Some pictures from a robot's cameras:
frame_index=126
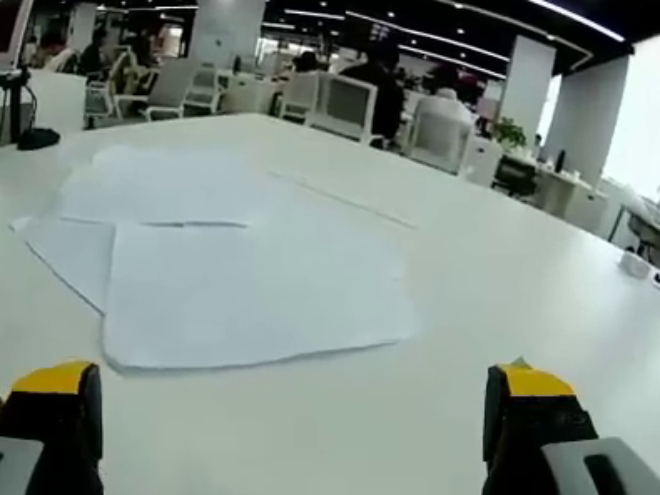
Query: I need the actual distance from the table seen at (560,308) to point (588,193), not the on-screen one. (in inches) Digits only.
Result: 117.3
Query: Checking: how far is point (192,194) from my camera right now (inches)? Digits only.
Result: 19.0
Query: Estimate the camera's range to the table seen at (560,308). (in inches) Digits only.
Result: 17.5
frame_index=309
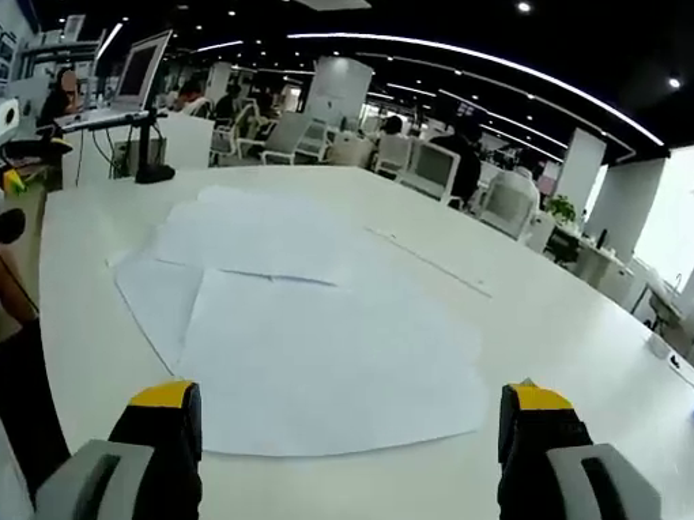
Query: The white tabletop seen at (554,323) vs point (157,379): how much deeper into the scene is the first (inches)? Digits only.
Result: 10.2
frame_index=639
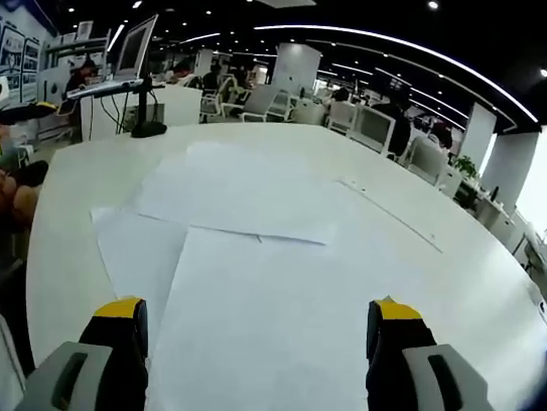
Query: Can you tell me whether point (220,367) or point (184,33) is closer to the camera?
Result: point (220,367)
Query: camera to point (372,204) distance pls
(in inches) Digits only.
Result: 15.8
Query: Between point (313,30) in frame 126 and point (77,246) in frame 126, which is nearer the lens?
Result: point (77,246) in frame 126
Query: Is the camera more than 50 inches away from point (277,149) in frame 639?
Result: No.
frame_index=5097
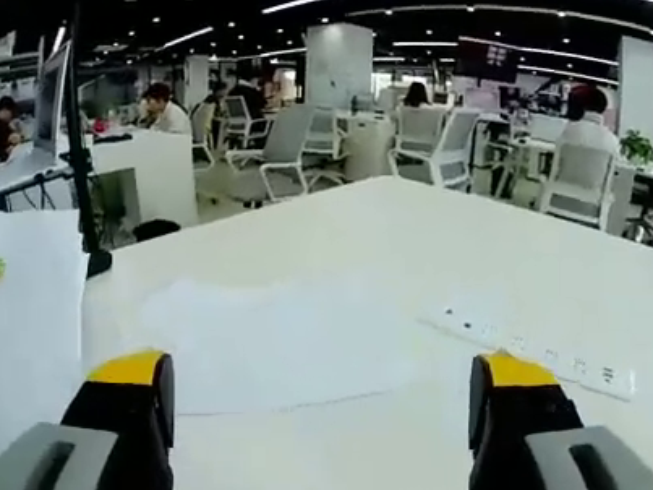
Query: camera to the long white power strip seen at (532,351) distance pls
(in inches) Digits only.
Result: 13.1
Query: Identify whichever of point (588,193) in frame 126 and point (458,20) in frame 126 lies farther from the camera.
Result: point (458,20) in frame 126
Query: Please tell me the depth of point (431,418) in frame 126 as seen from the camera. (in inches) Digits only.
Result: 9.6
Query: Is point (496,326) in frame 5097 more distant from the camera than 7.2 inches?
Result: Yes.
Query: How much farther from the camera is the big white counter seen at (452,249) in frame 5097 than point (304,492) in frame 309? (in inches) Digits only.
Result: 17.5
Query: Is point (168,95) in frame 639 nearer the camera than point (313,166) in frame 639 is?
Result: No.
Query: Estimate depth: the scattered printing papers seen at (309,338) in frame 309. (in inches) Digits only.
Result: 10.8
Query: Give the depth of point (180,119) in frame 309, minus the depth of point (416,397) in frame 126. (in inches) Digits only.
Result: 54.6
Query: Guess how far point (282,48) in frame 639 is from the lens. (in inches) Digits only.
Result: 176.0
